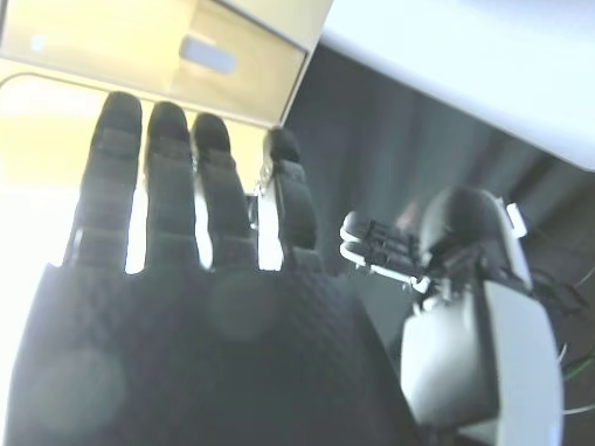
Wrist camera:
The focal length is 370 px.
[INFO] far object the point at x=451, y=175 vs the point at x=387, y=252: the point at x=451, y=175
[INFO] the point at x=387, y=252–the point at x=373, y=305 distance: 502mm
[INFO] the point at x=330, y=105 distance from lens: 870mm
